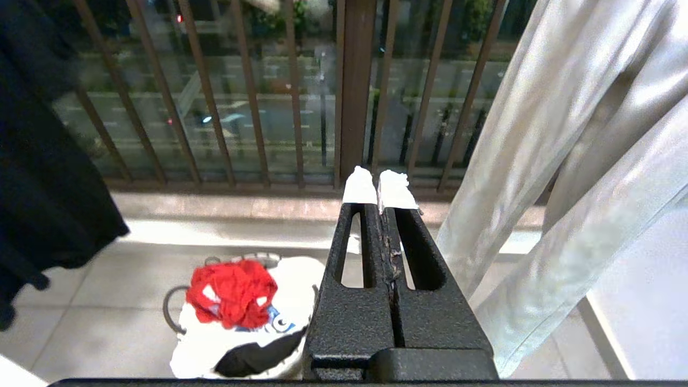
the balcony railing located at <355, 86> z-depth:
1.042 metres
more remote of the spot at pixel <380, 146> and the laundry basket located at <237, 333>:
the spot at pixel <380, 146>
estimated 3D distance, the laundry basket located at <237, 333> to the balcony railing located at <355, 86>:
0.766 metres
